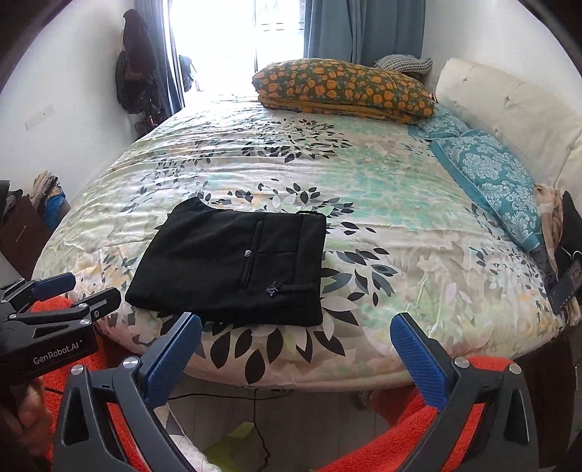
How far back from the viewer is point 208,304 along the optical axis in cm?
28.2

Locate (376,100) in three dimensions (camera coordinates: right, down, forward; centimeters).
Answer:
(40.8, -74.5, 87.7)

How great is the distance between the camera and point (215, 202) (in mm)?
500

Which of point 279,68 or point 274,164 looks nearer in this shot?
point 274,164

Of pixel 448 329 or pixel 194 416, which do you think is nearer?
pixel 448 329

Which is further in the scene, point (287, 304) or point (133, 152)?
point (133, 152)

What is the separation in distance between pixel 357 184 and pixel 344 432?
755 mm

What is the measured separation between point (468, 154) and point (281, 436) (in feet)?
3.971

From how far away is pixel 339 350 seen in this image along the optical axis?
287mm

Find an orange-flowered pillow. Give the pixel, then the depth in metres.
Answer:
(342, 90), 0.868 metres

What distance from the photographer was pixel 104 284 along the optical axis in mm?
328

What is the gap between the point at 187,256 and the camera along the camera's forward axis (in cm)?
33.8

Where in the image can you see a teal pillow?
(487, 171)

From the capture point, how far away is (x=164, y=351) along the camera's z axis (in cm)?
7.9

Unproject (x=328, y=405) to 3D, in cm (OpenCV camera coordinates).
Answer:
(10.8, 49.4, 58.0)

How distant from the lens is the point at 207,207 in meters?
0.437

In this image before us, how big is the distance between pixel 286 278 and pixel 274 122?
2.798ft

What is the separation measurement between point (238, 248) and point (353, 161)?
1.697 ft

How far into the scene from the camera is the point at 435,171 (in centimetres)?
66.2
